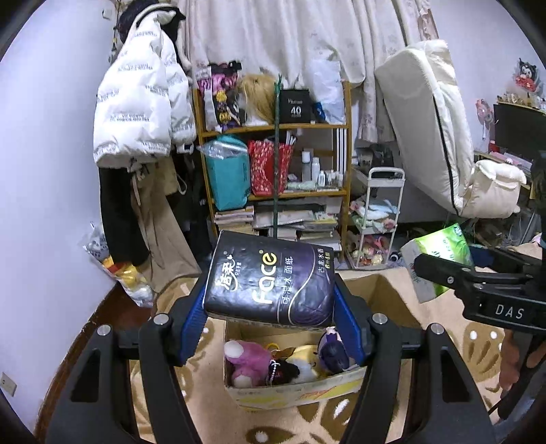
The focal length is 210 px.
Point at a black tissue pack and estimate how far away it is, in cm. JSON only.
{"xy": [273, 280], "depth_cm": 9.8}
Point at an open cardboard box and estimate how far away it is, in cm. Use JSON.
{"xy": [293, 393], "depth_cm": 17.3}
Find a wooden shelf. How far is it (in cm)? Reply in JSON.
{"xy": [272, 127], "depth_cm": 85.4}
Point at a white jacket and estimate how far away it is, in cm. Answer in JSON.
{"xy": [137, 109], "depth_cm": 49.0}
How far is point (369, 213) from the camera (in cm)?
90.9
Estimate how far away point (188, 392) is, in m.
0.234
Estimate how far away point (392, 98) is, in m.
0.789
